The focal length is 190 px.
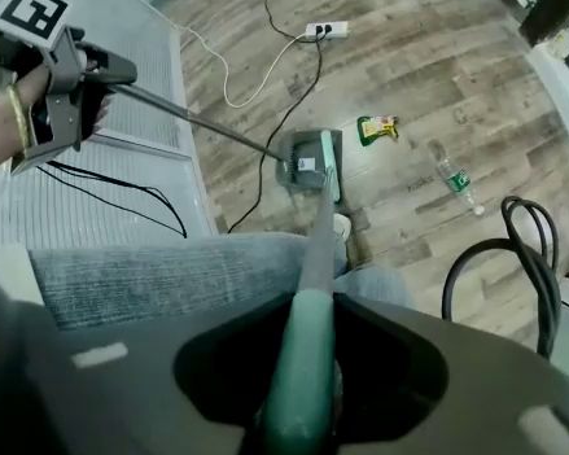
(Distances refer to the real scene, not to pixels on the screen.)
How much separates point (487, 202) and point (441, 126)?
35.0cm

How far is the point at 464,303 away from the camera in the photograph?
0.574 m

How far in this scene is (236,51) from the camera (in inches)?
34.44

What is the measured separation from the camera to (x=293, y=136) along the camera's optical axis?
762 millimetres

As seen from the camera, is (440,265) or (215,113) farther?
(215,113)

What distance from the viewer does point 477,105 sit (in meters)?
0.454

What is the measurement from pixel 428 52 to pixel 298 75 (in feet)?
1.969

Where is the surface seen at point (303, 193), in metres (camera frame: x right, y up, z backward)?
(0.079, 0.139, -0.800)

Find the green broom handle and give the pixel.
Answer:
[314, 302]

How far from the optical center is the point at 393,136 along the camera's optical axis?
624mm

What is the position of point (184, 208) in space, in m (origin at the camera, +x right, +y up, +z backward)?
(-0.482, 0.085, -0.914)

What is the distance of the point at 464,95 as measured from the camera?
470mm

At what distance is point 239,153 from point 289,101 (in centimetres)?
34.5

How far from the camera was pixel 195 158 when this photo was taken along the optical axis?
3.355ft

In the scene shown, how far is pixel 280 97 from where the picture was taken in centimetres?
79.6

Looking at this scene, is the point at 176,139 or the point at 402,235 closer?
the point at 402,235

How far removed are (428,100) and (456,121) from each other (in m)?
0.141
